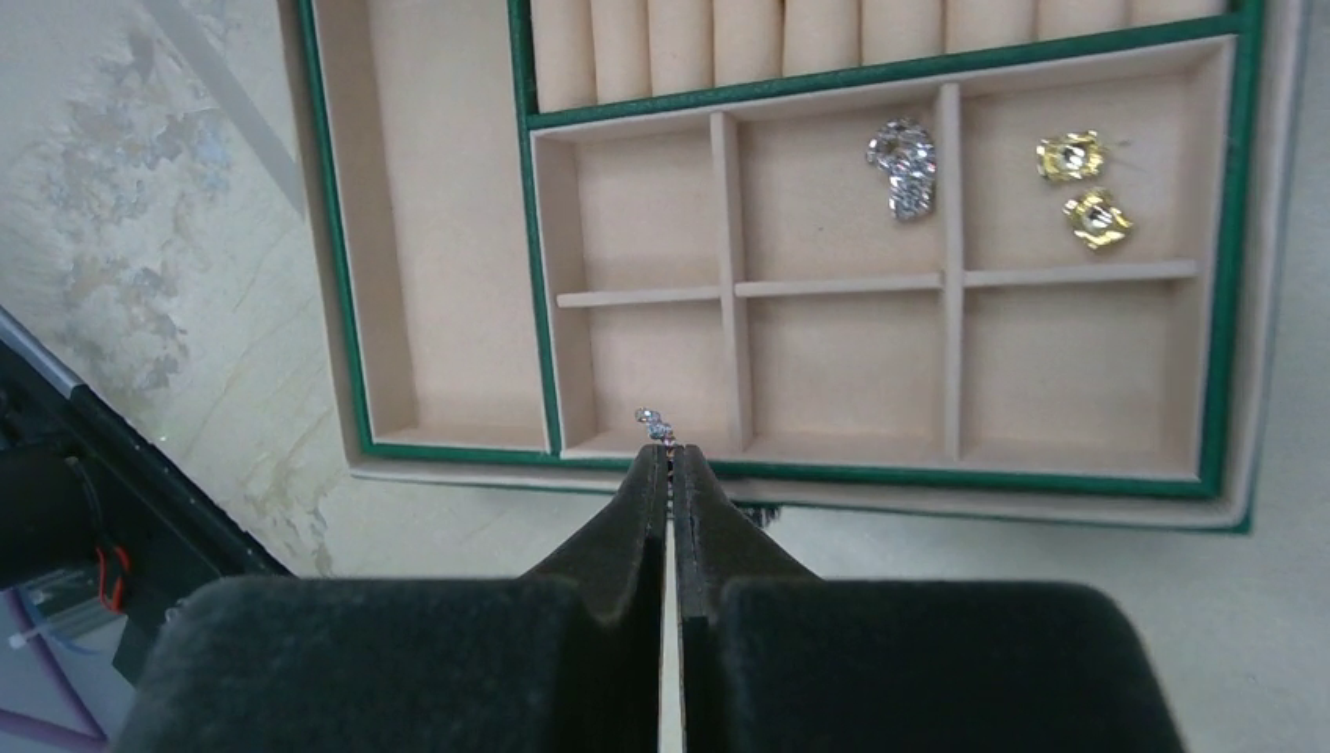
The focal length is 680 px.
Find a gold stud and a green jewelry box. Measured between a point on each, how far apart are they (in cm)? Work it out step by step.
Gold stud: at (1101, 226), depth: about 14.2 cm
Green jewelry box: at (603, 259), depth: about 18.2 cm
Difference across the image: about 10.9 cm
Depth difference = 18.2 - 14.2 = 4.0 cm
Straight-line distance = sqrt(difference across the image^2 + depth difference^2) = sqrt(10.9^2 + 4.0^2) = 11.6 cm
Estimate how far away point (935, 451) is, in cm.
15.6
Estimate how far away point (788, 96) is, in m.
0.145
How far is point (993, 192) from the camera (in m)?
0.147
